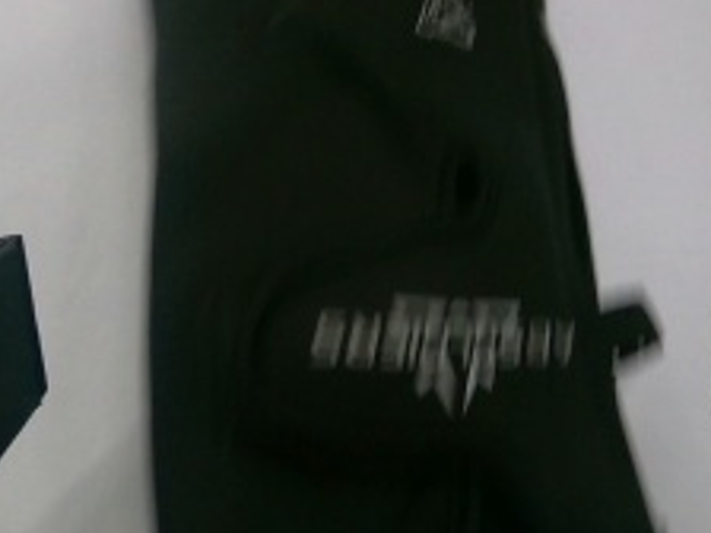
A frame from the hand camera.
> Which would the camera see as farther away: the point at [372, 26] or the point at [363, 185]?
the point at [372, 26]
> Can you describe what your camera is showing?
A blurry, large black item with grey printed markings and a small tab on its right side lies on a pale surface, with a dark angular shape at the left edge.
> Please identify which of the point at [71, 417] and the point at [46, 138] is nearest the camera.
the point at [71, 417]
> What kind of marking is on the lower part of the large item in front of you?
A grey striped, winged-looking logo
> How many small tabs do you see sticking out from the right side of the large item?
There is one tab sticking out.
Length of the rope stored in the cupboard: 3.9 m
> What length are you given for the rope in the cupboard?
3.9 m
